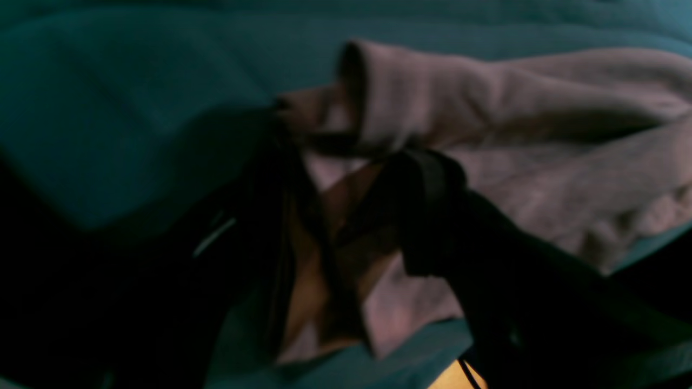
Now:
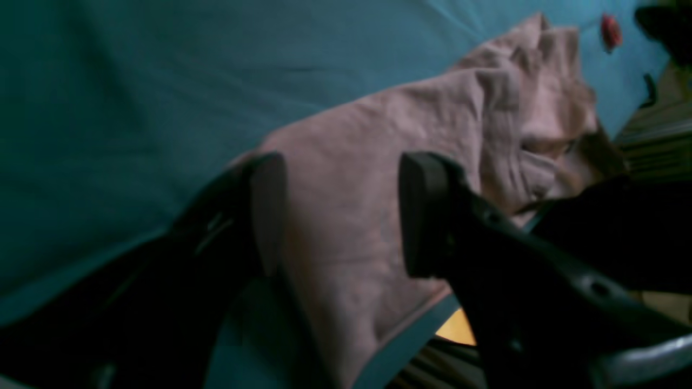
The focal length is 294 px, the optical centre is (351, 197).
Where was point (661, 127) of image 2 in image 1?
out of view
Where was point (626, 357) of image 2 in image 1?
on the gripper
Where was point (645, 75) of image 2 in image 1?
out of view
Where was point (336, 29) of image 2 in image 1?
out of view
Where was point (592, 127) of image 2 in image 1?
out of view
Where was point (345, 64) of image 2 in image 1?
out of view
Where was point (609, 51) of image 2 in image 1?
out of view
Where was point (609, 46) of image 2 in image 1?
out of view
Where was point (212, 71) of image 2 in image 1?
out of view
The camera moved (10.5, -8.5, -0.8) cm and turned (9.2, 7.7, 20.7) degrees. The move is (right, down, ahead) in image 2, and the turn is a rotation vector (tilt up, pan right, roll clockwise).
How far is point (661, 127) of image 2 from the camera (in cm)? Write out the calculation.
In image 1: out of view, so can't triangulate
Estimated depth: about 66.0 cm
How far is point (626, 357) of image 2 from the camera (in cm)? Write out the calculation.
In image 1: it moves with the camera, so can't triangulate
Estimated depth: about 4.3 cm
